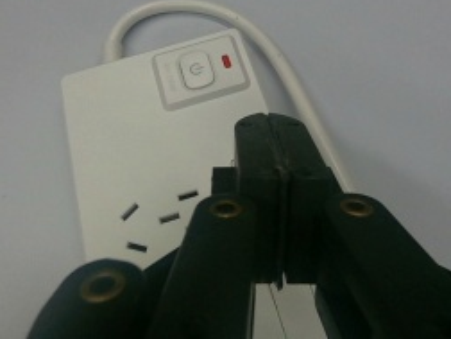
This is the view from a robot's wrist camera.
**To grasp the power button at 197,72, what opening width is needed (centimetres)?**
About 1.2 cm.

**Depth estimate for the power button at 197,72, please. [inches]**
About 6.7 in.

